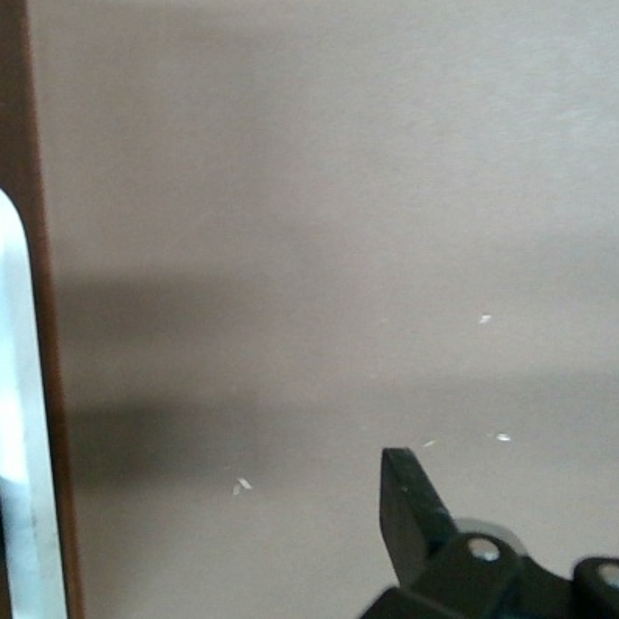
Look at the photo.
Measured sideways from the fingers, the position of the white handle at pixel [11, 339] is 3.8cm to the left.
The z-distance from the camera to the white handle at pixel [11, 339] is 12.7cm.
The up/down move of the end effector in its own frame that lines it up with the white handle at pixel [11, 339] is 4.7cm up.
